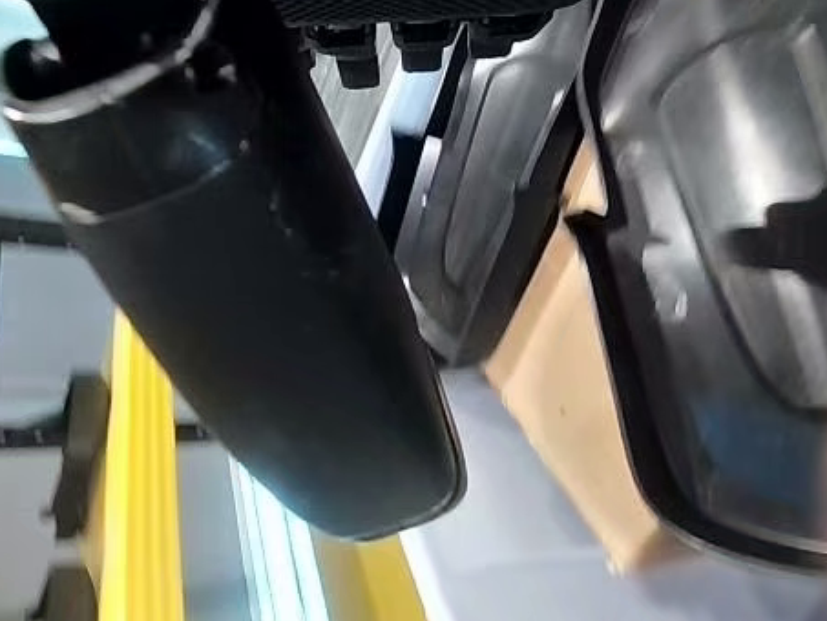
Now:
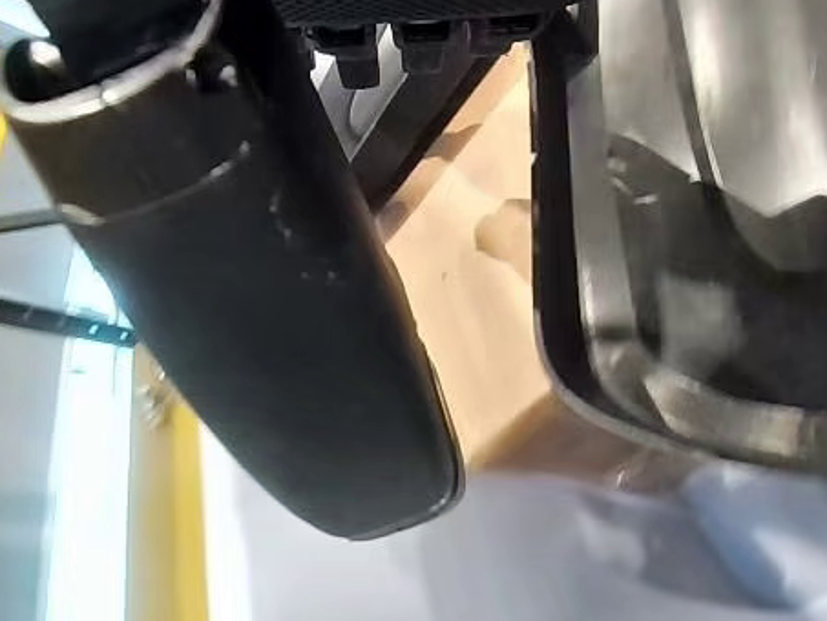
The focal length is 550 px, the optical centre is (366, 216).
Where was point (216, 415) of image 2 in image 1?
on the gripper
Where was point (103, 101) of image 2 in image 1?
on the gripper
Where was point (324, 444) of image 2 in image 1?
on the gripper
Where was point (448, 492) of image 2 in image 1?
on the gripper
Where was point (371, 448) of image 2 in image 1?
on the gripper
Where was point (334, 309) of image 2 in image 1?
on the gripper
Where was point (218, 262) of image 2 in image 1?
on the gripper
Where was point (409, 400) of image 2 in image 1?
on the gripper
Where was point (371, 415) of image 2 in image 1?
on the gripper
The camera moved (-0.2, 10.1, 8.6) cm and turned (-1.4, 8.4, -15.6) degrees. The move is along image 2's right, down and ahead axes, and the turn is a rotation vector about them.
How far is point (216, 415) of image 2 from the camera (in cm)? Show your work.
In image 1: it moves with the camera, so can't triangulate
Depth ≈ 7.2 cm
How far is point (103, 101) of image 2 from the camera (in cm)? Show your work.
In image 1: it moves with the camera, so can't triangulate
Depth ≈ 5.1 cm
